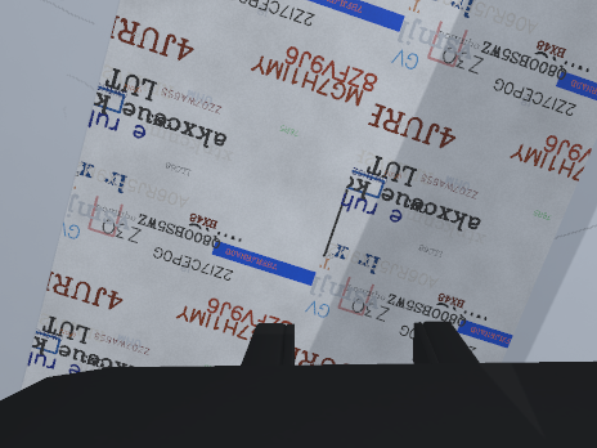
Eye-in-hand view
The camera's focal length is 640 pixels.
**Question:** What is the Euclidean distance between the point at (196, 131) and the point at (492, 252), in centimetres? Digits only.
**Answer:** 14

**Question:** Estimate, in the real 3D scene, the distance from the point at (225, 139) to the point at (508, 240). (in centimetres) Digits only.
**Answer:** 13

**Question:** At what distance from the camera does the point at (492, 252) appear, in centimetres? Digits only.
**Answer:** 28

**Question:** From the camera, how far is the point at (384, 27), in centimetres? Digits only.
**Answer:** 26

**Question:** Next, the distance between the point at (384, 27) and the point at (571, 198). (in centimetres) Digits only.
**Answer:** 11

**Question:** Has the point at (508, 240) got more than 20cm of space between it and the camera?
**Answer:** Yes.

